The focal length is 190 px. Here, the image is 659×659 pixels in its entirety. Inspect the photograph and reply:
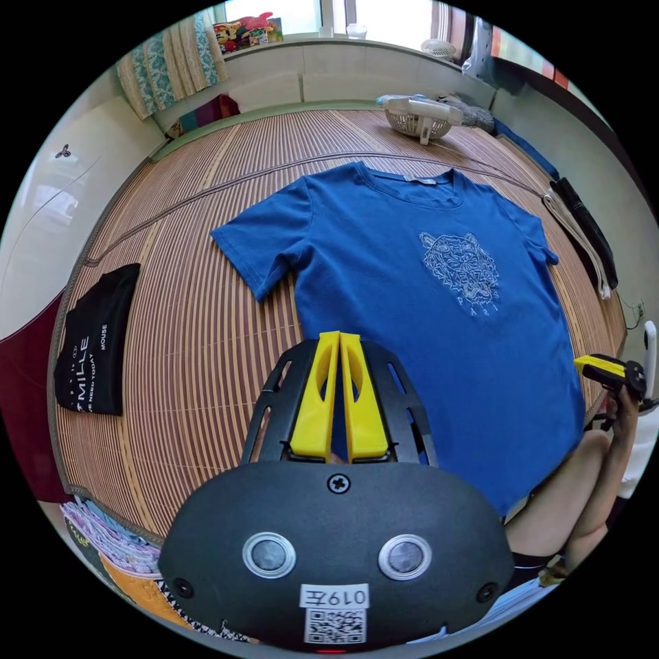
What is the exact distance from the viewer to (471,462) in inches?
10.88

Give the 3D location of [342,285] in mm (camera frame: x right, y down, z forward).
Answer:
(18, -86, 332)

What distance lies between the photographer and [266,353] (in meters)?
0.330

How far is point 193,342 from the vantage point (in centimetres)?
34.5

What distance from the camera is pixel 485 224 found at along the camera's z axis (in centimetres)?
42.1

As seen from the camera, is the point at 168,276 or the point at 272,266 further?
the point at 168,276

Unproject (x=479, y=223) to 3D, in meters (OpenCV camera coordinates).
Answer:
(0.439, -0.333, 0.421)

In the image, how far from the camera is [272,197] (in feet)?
1.430

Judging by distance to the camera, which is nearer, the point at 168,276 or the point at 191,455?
the point at 191,455

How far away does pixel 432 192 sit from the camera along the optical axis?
449 millimetres

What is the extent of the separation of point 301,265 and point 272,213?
203 millimetres

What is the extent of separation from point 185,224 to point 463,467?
3.242 ft

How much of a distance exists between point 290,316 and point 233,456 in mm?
283

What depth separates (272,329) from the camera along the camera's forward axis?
340 millimetres

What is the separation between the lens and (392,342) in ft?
1.075

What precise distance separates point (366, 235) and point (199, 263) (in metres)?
0.414

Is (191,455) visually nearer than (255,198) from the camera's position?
Yes

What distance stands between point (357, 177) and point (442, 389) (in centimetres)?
57.4

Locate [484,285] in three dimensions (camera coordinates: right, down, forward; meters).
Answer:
(0.360, -0.118, 0.367)

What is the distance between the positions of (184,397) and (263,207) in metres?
0.485

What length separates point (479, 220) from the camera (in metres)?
0.425
